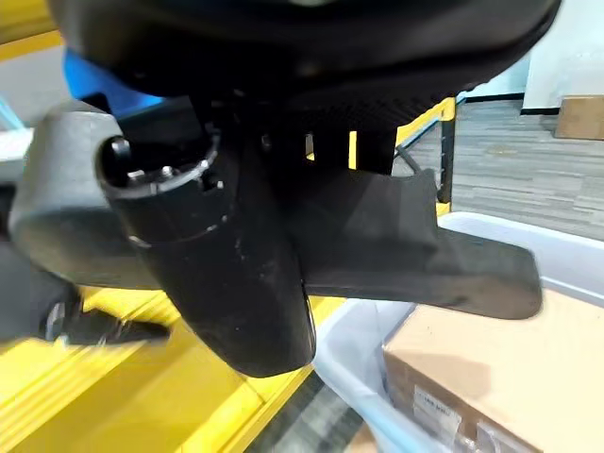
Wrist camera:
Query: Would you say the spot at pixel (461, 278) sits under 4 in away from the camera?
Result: yes
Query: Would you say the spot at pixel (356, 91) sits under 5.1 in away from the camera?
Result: yes
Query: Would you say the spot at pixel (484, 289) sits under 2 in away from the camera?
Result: no
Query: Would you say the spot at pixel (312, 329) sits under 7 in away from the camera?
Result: yes
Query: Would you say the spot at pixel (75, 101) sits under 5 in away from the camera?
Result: yes
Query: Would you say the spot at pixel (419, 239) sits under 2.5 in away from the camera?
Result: no
